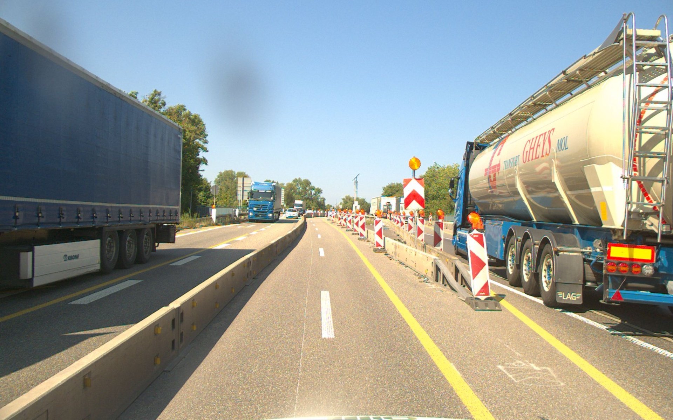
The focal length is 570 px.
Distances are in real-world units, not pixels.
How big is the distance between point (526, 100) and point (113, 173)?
9.04m

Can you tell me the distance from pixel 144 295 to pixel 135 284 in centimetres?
155

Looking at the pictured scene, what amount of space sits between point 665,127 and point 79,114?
31.4ft

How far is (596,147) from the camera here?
7595 mm

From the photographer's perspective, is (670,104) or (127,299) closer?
(670,104)

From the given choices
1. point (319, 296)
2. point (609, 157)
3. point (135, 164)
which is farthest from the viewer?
point (135, 164)

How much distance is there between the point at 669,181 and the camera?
6.48 metres

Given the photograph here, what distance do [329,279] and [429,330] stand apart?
5.35m

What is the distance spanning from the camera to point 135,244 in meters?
14.2

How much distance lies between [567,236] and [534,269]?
177 cm

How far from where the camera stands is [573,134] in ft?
27.9

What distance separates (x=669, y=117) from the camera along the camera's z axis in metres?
5.98

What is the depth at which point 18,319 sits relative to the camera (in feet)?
25.5

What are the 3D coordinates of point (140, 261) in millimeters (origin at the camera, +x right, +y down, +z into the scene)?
(-5159, 1342, 14448)

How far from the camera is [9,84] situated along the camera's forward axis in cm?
826

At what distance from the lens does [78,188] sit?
416 inches

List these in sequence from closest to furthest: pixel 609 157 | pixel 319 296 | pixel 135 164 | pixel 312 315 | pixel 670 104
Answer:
pixel 670 104 < pixel 609 157 < pixel 312 315 < pixel 319 296 < pixel 135 164

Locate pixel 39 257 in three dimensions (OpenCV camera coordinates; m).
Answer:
(-5.27, 0.85, 9.87)

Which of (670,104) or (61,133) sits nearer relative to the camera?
(670,104)

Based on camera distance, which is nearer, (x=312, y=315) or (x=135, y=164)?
(x=312, y=315)

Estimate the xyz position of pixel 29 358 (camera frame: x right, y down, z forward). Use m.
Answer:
(-3.15, 1.47, 5.71)

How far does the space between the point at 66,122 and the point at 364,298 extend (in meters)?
6.05

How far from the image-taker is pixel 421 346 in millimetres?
6472
